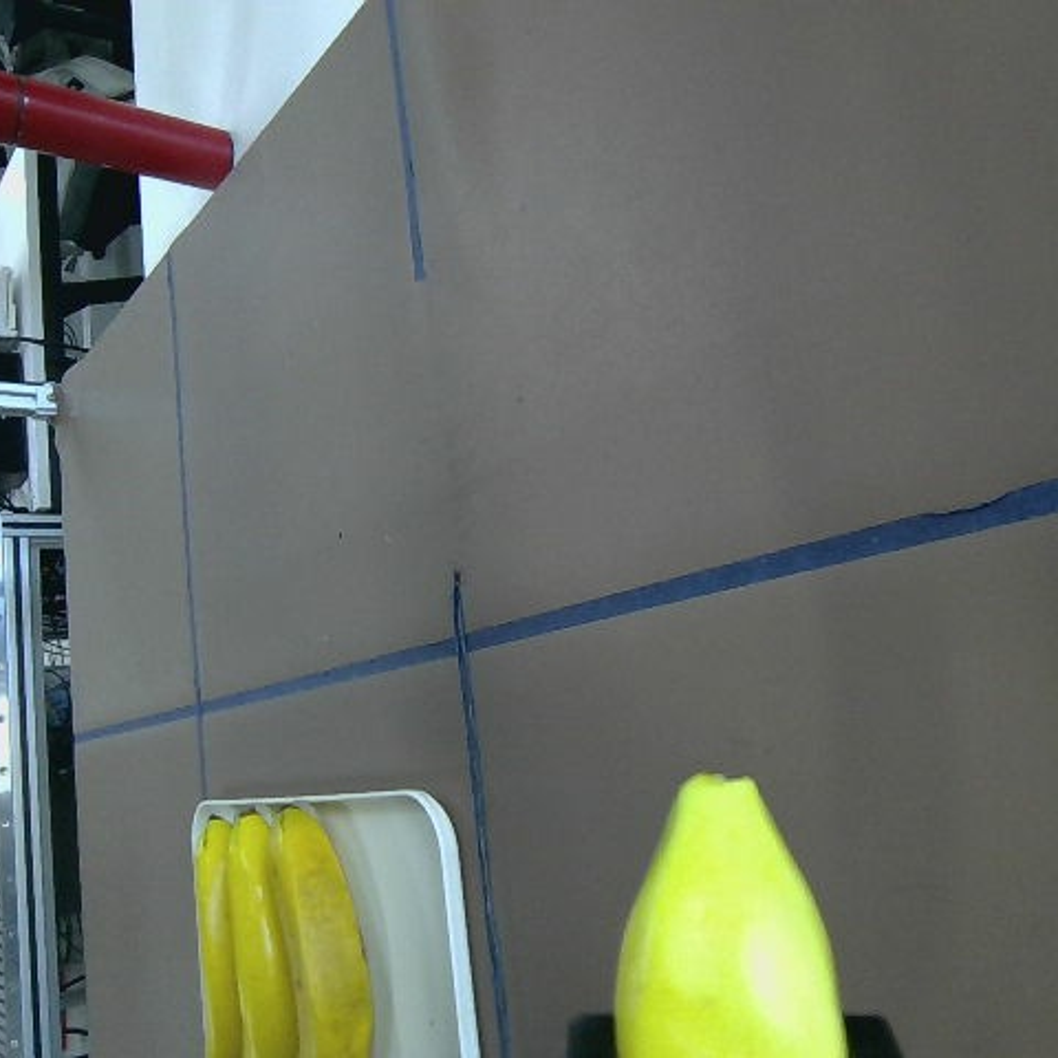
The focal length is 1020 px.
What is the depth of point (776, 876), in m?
0.140
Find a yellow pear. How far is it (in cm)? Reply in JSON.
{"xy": [726, 975], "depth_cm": 12.8}
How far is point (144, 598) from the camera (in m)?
0.930
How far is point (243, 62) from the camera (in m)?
1.014
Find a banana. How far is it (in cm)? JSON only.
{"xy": [329, 968], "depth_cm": 59.2}
